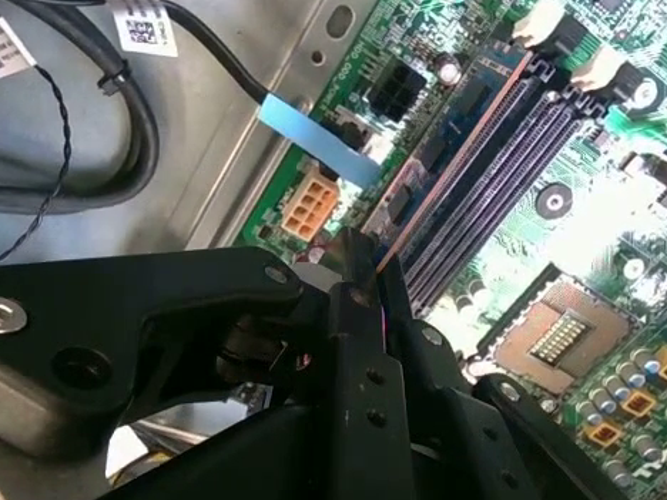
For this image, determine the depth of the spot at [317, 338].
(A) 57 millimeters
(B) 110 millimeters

(B)

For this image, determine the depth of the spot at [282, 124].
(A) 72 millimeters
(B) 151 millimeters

(B)

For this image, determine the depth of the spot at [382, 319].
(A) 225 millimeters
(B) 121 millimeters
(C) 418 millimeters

(B)

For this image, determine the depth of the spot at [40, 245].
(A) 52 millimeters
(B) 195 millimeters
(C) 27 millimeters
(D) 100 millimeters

(B)

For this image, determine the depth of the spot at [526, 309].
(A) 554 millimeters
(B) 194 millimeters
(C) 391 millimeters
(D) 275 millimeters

(B)

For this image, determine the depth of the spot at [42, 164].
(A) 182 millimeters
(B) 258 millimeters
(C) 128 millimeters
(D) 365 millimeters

(A)

